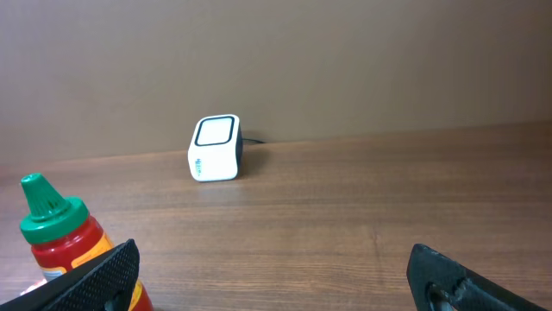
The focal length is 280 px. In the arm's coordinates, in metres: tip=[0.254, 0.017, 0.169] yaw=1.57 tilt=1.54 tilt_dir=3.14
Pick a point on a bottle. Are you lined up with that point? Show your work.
Bottle: at (65, 237)
Where the gripper would land if it went straight down: below the image
Gap right in the image ≈ -0.151 m
Gap up in the image ≈ 0.077 m
Image right, in the arm's axes = (cos(yaw), sin(yaw)) = (cos(1.57), sin(1.57)) = (0.001, 1.000)
Image up, in the arm's axes = (-sin(yaw), cos(yaw)) = (-1.000, 0.001)
Move = gap right · image right + gap up · image up = -0.151 · (0.001, 1.000) + 0.077 · (-1.000, 0.001) = (-0.077, -0.151) m
Goal = tip + move = (0.254, 0.017) + (-0.077, -0.151) = (0.177, -0.134) m
Length of the move = √((-0.077)² + (-0.151)²) = 0.169 m
Lined up (within 0.02 m)? 0.169 ≥ 0.02, so no
